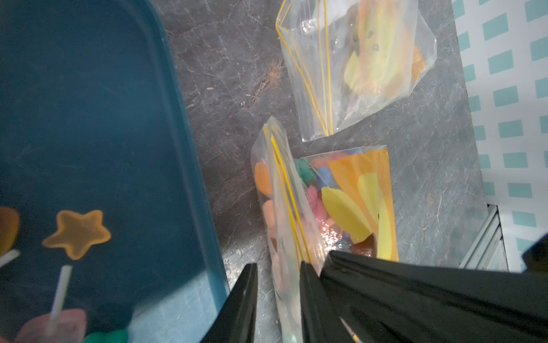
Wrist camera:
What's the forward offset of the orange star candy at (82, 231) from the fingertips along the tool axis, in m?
0.006 m
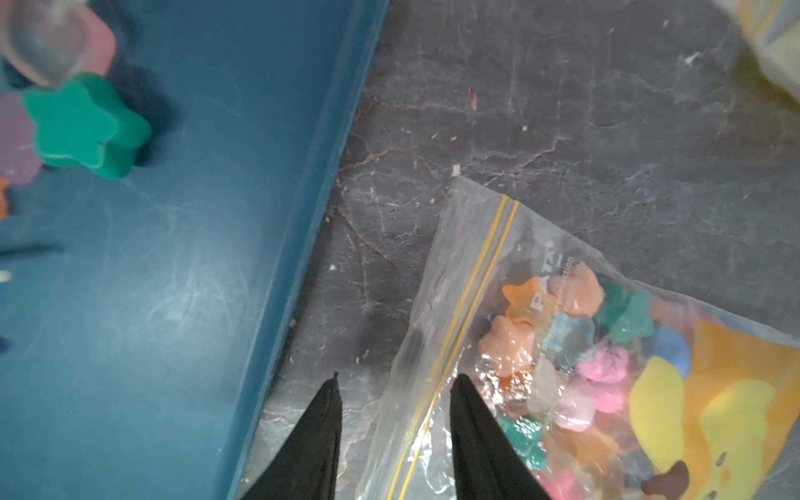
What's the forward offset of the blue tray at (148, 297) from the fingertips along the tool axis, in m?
0.013 m
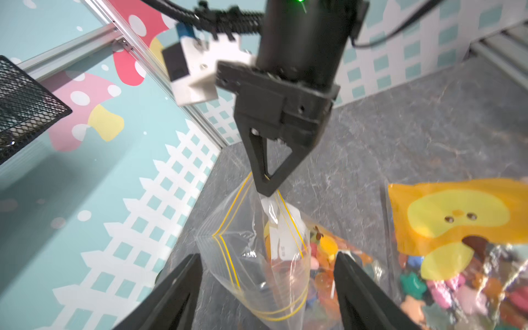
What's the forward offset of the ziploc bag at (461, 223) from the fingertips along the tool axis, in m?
0.086 m
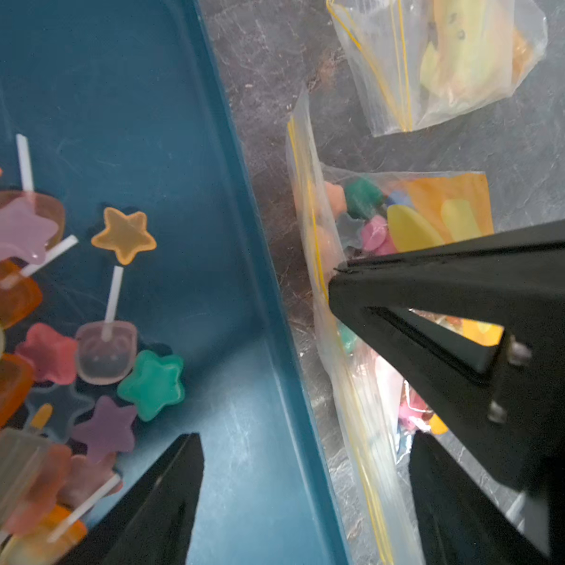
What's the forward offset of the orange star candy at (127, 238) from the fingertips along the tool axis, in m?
0.069 m
